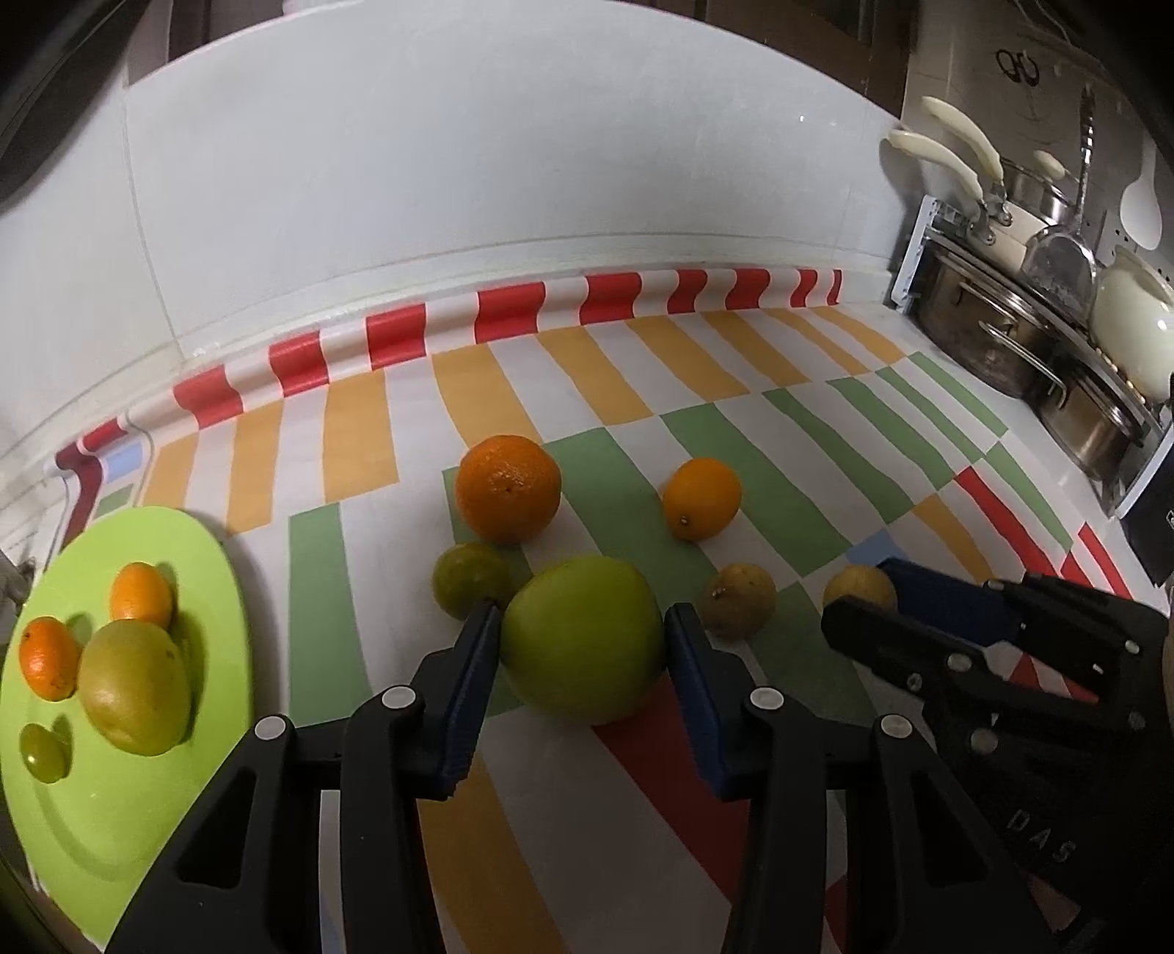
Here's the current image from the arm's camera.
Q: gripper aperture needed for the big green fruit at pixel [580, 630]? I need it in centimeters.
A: 4.4 centimeters
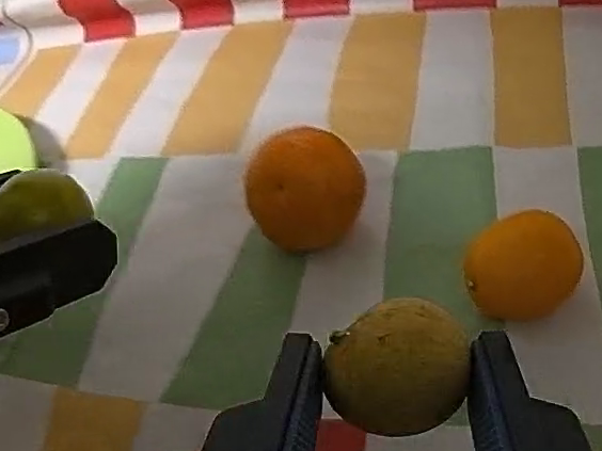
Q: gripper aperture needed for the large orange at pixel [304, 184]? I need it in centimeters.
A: 4.1 centimeters
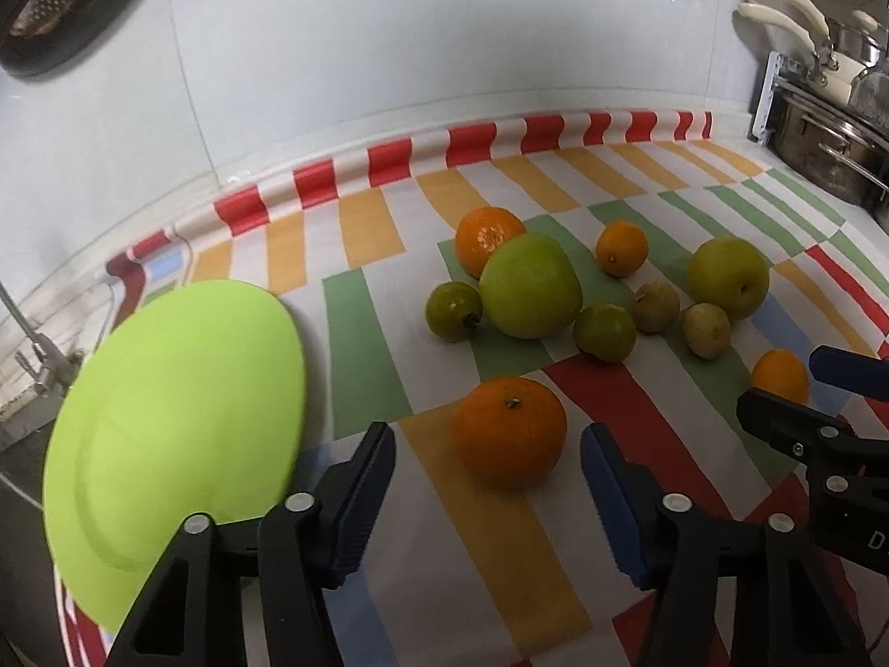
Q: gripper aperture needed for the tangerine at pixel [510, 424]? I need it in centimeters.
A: 4.0 centimeters
